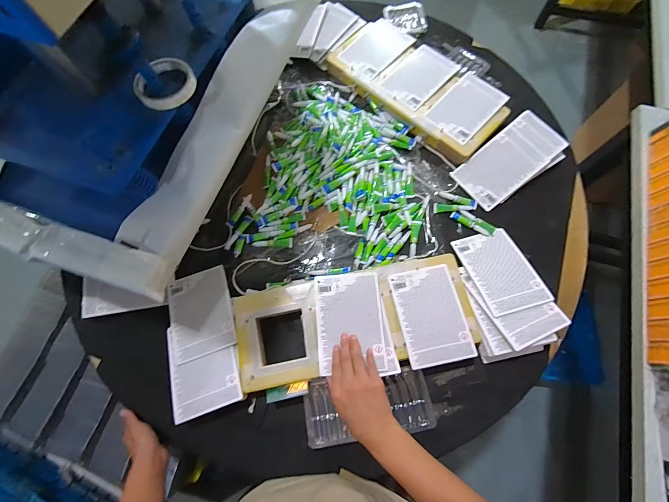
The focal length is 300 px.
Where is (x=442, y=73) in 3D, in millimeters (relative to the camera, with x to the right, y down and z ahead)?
(251, -411, 686)

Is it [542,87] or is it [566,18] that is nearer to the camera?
[566,18]

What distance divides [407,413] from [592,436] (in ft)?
3.579

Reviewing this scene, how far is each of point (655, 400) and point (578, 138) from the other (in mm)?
1475

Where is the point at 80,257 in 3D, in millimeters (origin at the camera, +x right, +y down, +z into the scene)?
(-399, 10, 465)

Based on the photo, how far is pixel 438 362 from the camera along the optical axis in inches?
19.93

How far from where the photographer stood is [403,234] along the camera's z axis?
0.615 m

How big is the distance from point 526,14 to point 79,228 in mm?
2622

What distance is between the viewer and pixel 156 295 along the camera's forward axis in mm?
454

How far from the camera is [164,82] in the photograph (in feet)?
1.531

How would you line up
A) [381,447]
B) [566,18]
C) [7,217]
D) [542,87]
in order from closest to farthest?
[381,447], [7,217], [566,18], [542,87]

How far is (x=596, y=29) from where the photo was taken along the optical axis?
6.099ft

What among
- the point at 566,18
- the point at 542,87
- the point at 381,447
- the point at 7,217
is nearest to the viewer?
the point at 381,447

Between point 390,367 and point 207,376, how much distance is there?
317 mm

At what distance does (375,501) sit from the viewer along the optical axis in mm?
414

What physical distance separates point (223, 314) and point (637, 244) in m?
0.841

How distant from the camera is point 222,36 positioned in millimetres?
517

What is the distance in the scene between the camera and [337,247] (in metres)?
0.616

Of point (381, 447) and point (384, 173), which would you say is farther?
point (384, 173)

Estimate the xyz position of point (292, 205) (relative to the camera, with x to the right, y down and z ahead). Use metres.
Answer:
(-0.090, -0.097, 0.629)

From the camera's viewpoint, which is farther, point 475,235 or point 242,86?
point 475,235

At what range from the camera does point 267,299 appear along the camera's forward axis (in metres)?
0.554

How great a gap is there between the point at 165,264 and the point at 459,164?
0.612 metres
